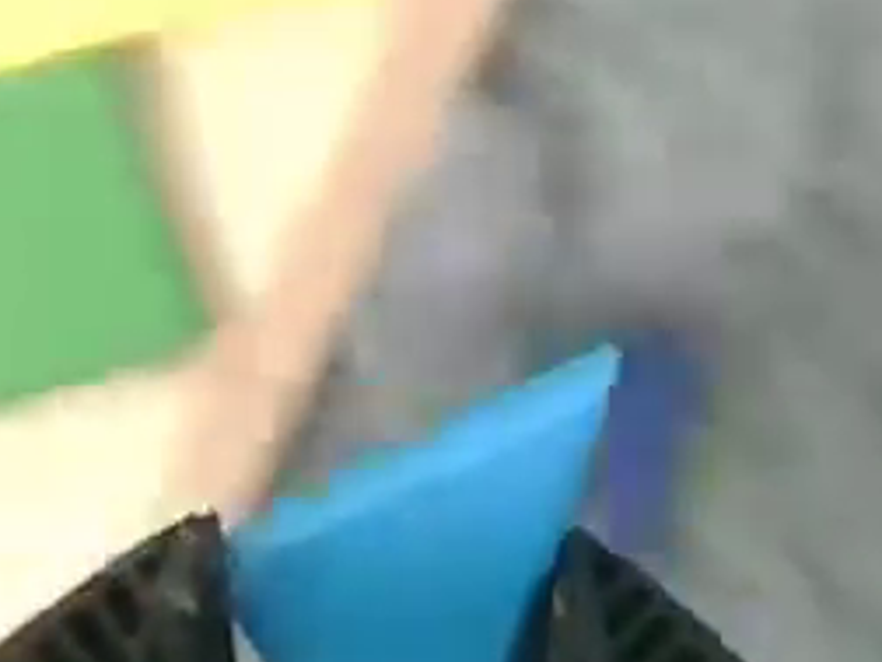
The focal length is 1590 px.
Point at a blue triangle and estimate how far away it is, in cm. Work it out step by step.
Location: (439, 593)
Edge pixels: (231, 536), (520, 633)
Size in pixels = sqrt((520 - 231)**2 + (633 - 536)**2) = 305 px
Physical size ~ 2.4 cm
Distance from the camera = focal length * physical size / size in pixels = 1590 * 2.4 / 305 = 12.5 cm
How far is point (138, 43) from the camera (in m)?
0.18
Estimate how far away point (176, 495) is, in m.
0.18
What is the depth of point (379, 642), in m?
0.12
